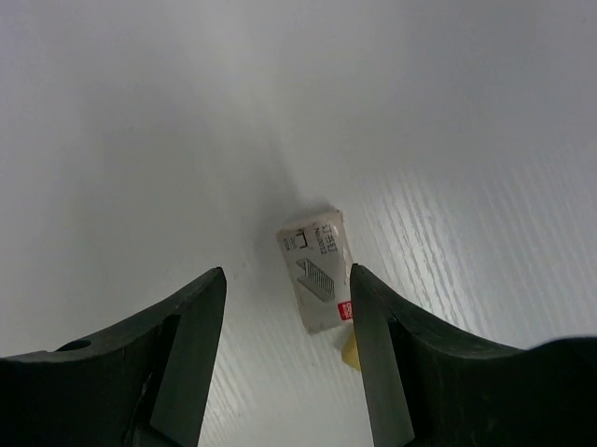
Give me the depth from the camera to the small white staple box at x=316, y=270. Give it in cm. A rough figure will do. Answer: 17 cm
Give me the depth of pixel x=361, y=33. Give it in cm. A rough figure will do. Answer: 17 cm
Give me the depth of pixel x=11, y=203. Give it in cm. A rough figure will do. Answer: 19 cm
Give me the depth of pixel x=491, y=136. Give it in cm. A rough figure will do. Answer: 18 cm
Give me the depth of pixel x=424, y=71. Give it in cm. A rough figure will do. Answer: 17 cm
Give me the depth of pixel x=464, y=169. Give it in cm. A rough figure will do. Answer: 18 cm
